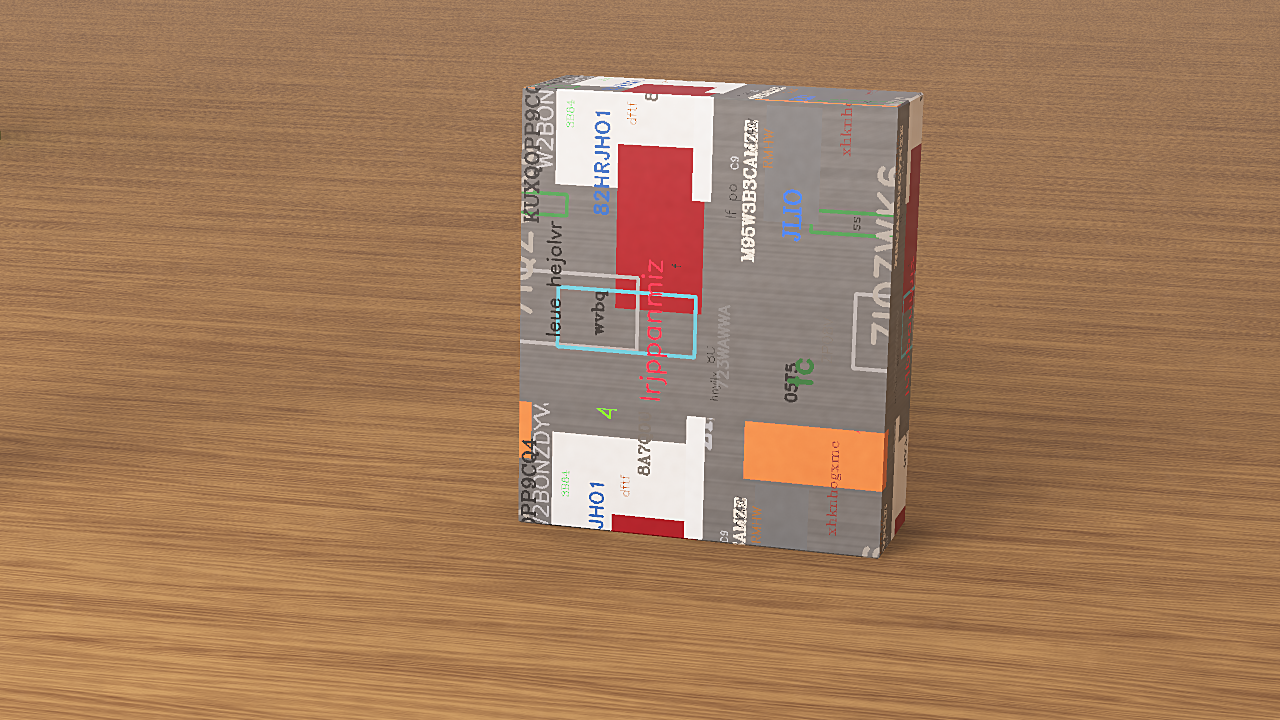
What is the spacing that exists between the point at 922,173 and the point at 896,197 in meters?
1.23

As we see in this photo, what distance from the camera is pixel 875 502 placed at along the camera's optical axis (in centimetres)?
104.0

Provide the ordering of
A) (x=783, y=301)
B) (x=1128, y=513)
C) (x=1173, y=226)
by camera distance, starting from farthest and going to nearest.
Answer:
(x=1173, y=226) > (x=1128, y=513) > (x=783, y=301)

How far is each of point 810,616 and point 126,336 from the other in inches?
24.88

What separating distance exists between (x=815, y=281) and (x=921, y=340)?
1.572ft

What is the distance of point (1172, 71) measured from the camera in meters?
3.24

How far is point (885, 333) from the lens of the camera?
102.4cm

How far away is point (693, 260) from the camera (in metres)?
1.04

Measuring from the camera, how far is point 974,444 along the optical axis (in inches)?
49.00

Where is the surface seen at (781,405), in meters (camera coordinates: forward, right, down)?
(1.043, 0.061, 0.019)

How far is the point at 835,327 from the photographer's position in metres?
1.03

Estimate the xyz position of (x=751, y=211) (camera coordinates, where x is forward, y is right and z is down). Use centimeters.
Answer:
(103.0, 4.7, -6.3)

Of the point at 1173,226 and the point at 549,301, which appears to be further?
the point at 1173,226

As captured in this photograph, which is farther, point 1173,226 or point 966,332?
point 1173,226

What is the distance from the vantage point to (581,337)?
3.487ft

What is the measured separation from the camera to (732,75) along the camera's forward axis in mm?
3075

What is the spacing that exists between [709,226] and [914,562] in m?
0.17
